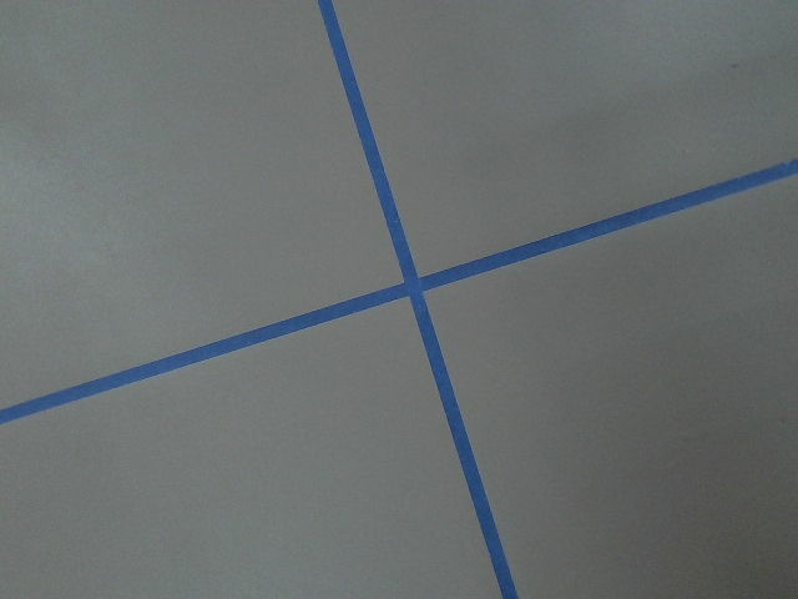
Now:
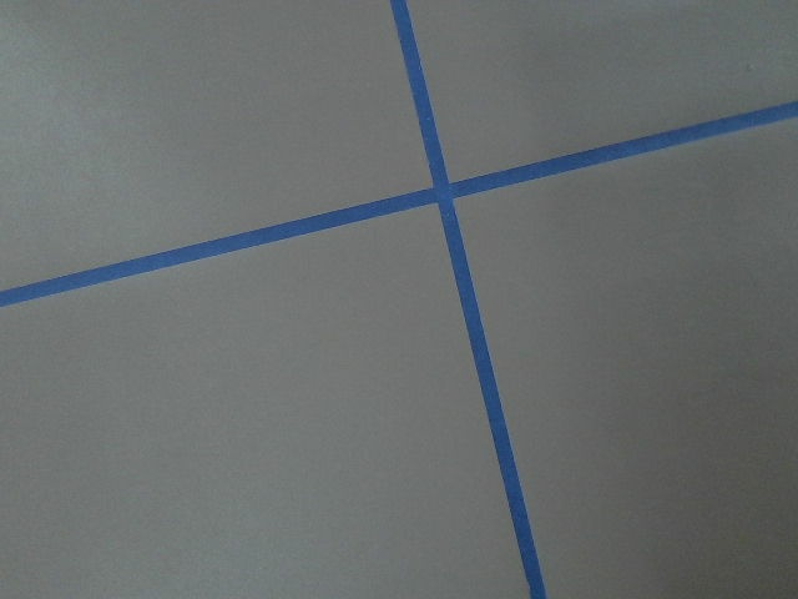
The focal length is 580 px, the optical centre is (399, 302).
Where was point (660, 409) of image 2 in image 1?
[630, 475]
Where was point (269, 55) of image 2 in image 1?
[250, 175]
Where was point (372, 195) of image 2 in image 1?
[349, 293]
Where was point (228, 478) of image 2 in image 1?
[235, 563]
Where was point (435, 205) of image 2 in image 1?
[407, 298]
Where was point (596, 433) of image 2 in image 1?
[573, 501]
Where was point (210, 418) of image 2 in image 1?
[215, 508]
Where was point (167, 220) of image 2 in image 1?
[168, 328]
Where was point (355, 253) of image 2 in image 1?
[338, 347]
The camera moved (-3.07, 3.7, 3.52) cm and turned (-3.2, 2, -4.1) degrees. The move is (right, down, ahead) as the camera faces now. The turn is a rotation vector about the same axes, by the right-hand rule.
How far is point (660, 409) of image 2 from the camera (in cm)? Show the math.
Same point in image 1: (630, 475)
Lens distortion: small
Without the rotation = (630, 475) rotated by (3.2, -2, 4.1) degrees = (592, 453)
Parallax in x = 592 - 660 = -68 px
Pixels from centre = 592 - 399 = 193 px
Depth = (focal length * move right - pixels from centre * move ahead) / parallax = (580 * (-3.07) - 193 * 3.52) / (-68) = (-1780.6 - 679.36) / (-68) = -2459.96 / (-68) = 36.2 cm
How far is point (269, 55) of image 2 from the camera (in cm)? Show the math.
Same point in image 1: (250, 175)
Lens distortion: small
Without the rotation = (250, 175) rotated by (3.2, -2, 4.1) degrees = (237, 128)
Parallax in y = 128 - 55 = 73 px
Pixels from centre = 128 - 302 = -174 px
Depth = (focal length * move down - pixels from centre * move ahead) / parallax = (580 * 3.7 - (-174) * 3.52) / 73 = (2146 - (-612.48)) / 73 = 2758.48 / 73 = 37.8 cm
